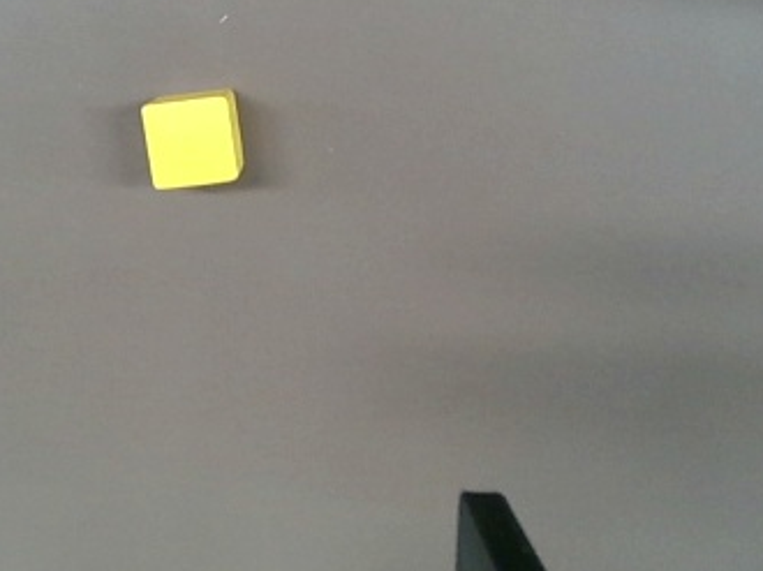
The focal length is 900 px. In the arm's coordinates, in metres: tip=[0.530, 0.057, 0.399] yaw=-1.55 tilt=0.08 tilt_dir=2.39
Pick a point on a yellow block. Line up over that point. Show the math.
Yellow block: pixel (193, 142)
Where the gripper would land: (274, 172)
Error right in the image ≈ -0.044 m
Error up in the image ≈ 0.027 m
Image right, in the arm's axes = (cos(yaw), sin(yaw)) = (cos(-1.55), sin(-1.55)) = (0.021, -1.000)
Image up, in the arm's axes = (-sin(yaw), cos(yaw)) = (1.000, 0.021)
Move = error right * image right + error up * image up = -0.044 * (0.021, -1.000) + 0.027 * (1.000, 0.021) = (0.026, 0.045) m
New position = tip + move = (0.530, 0.057) + (0.026, 0.045) = (0.556, 0.102) m
Length of the move = sqrt(0.026^2 + 0.045^2) = 0.052 m
Lined up already (within 0.02 m)? 0.052 >= 0.02, so no
